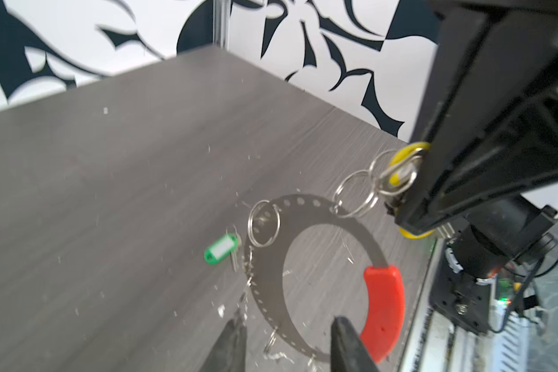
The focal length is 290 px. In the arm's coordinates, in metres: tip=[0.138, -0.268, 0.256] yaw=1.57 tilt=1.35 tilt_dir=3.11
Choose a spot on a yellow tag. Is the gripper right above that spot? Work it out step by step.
Yellow tag: pixel (399, 157)
Going straight down, the gripper lands: below the image
Error right in the image: about 0.041 m
Error up in the image: about 0.053 m
Image right, in the arm's axes = (cos(yaw), sin(yaw)) = (cos(1.57), sin(1.57)) = (0.001, 1.000)
Image up, in the arm's axes = (-sin(yaw), cos(yaw)) = (-1.000, 0.001)
Move = error right * image right + error up * image up = 0.041 * (0.001, 1.000) + 0.053 * (-1.000, 0.001) = (-0.053, 0.041) m
Goal = tip + move = (0.138, -0.268) + (-0.053, 0.041) = (0.085, -0.227) m
Distance to move = sqrt((-0.053)^2 + 0.041^2) = 0.067 m
Lined up (within 0.02 m)? 0.067 >= 0.02, so no
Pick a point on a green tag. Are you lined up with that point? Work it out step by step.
Green tag: pixel (218, 249)
Going straight down, the gripper lands: below the image
Error right in the image: about -0.046 m
Error up in the image: about 0.197 m
Image right, in the arm's axes = (cos(yaw), sin(yaw)) = (cos(1.57), sin(1.57)) = (0.001, 1.000)
Image up, in the arm's axes = (-sin(yaw), cos(yaw)) = (-1.000, 0.001)
Move = error right * image right + error up * image up = -0.046 * (0.001, 1.000) + 0.197 * (-1.000, 0.001) = (-0.197, -0.046) m
Goal = tip + move = (0.138, -0.268) + (-0.197, -0.046) = (-0.059, -0.314) m
Distance to move = sqrt((-0.197)^2 + (-0.046)^2) = 0.202 m
Lined up (within 0.02 m)? 0.202 >= 0.02, so no
